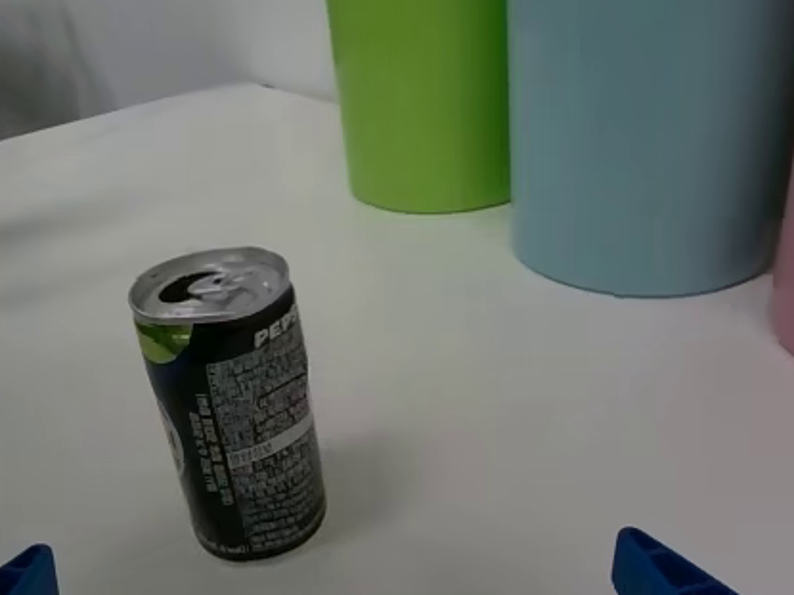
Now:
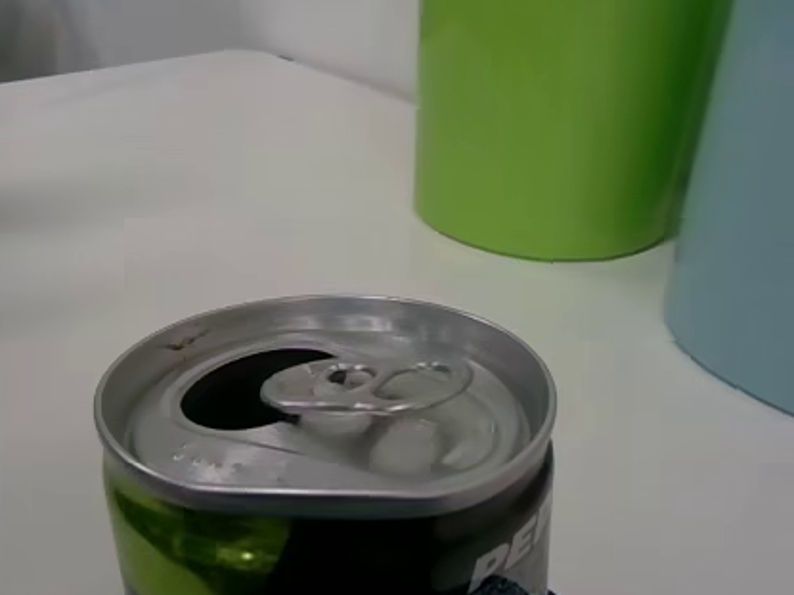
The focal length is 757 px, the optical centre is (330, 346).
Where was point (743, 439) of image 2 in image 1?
[541, 306]
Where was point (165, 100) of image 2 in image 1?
[167, 130]
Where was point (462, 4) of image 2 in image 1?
[353, 38]
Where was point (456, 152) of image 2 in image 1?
[366, 142]
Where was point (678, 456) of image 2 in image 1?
[494, 318]
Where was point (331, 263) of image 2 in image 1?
[284, 231]
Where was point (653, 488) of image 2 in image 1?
[471, 336]
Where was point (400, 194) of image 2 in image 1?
[342, 180]
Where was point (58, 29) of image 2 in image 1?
[78, 80]
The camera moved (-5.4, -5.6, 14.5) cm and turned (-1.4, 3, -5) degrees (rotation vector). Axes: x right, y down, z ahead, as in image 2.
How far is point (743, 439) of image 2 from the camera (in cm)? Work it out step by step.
Same point in image 1: (541, 306)
Lens distortion: small
Without the rotation = (541, 306) rotated by (1.4, -3, 5) degrees = (503, 305)
Shift in x = 503 - 743 = -240 px
Pixels from centre = 503 - 330 = 173 px
Depth = (focal length * move right - pixels from centre * move ahead) / shift = (757 * (-5.4) - 173 * 14.5) / (-240) = (-4087.8 - 2508.5) / (-240) = -6596.3 / (-240) = 27.5 cm
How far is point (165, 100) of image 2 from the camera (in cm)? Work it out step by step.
Same point in image 1: (167, 130)
Lens distortion: small
Without the rotation = (167, 130) rotated by (1.4, -3, 5) degrees = (144, 92)
Shift in x = 144 - 165 = -21 px
Pixels from centre = 144 - 330 = -186 px
Depth = (focal length * move right - pixels from centre * move ahead) / shift = (757 * (-5.4) - (-186) * 14.5) / (-21) = (-4087.8 - (-2697)) / (-21) = -1390.8 / (-21) = 66.2 cm
